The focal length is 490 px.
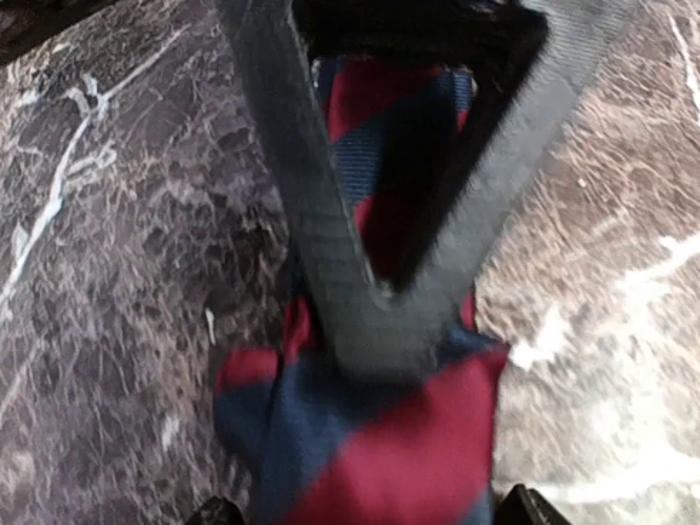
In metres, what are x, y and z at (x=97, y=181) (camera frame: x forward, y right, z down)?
(0.148, -0.084, -0.027)

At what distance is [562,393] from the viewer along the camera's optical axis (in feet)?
0.344

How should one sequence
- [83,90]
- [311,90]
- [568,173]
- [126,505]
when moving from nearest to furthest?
[311,90] → [126,505] → [568,173] → [83,90]

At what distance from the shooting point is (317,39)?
0.083 m

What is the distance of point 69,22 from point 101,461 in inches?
4.29

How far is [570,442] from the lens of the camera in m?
0.100

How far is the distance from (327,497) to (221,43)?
0.515 feet

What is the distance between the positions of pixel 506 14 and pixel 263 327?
0.296 feet

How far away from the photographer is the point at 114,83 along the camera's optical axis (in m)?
0.166

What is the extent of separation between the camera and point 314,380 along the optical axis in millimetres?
81

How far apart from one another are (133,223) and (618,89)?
0.160m

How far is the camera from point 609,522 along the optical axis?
0.091 meters

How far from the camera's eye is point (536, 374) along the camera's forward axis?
107 millimetres

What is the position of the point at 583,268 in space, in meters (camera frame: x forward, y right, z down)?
(0.116, 0.060, 0.002)

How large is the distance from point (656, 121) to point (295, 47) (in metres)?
0.128

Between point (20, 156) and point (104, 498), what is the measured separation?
133 millimetres

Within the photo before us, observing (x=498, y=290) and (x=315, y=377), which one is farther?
(x=498, y=290)

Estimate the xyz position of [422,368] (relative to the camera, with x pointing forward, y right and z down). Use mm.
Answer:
(79, 12, 17)

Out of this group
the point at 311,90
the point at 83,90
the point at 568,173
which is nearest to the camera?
the point at 311,90

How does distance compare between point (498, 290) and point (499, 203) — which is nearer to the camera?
point (499, 203)

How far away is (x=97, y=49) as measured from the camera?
7.03 inches

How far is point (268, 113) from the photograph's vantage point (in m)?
0.064

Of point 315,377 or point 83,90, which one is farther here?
point 83,90
